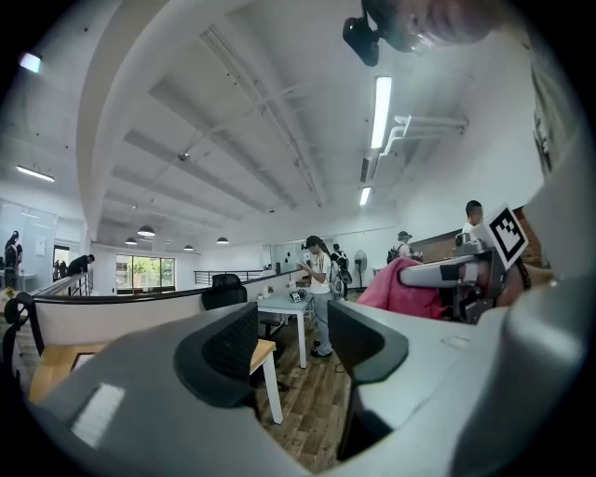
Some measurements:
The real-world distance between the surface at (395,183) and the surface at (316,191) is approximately 2.47 m.
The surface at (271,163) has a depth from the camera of 3.22 m.
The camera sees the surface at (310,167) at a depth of 3.08 m.
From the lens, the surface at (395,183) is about 3.58 m away.
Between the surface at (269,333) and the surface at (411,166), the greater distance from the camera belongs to the surface at (411,166).
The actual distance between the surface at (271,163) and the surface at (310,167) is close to 0.97 m.
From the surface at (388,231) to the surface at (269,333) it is 5.24 m.
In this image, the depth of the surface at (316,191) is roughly 4.18 m.
